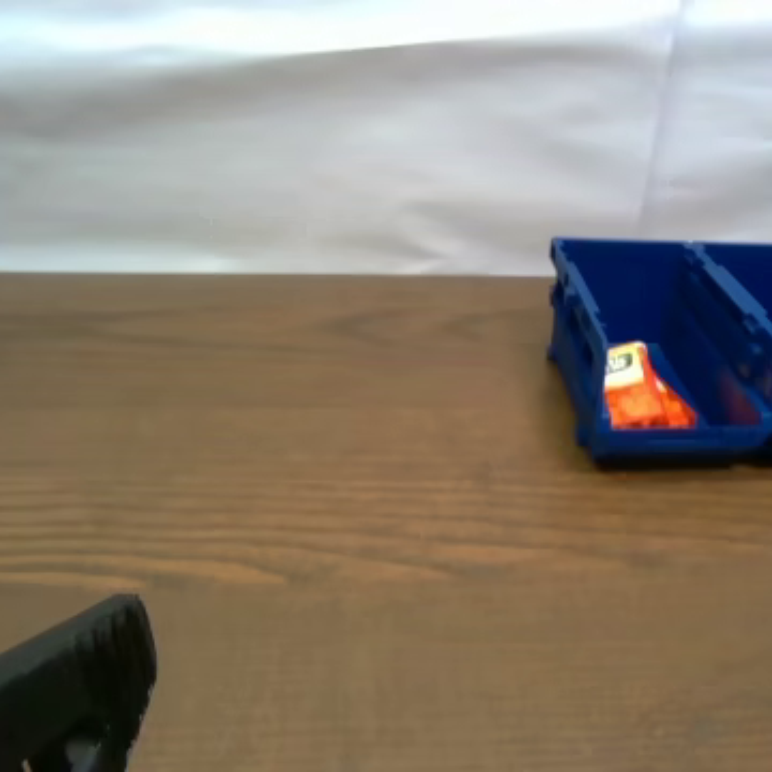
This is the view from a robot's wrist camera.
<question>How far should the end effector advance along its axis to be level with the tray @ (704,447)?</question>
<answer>Still 25.6cm.</answer>
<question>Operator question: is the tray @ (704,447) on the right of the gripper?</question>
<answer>yes</answer>
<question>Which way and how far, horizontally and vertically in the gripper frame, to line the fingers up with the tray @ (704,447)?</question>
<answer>It's 10.7cm right and 12.1cm down.</answer>
